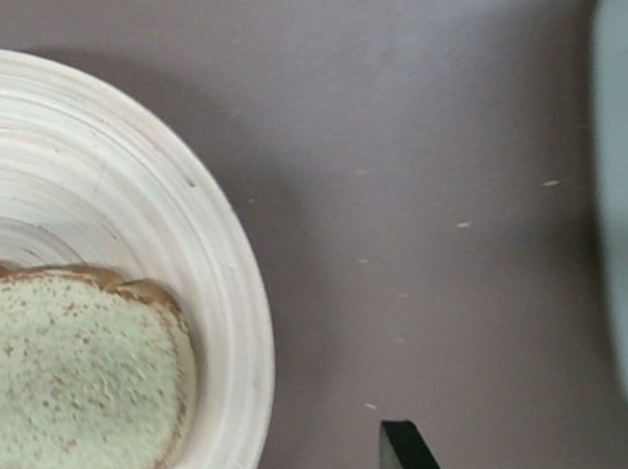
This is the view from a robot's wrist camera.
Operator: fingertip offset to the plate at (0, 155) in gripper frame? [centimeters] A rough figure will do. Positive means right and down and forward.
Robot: -10, -6, 18
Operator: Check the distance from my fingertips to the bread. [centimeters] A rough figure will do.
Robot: 19
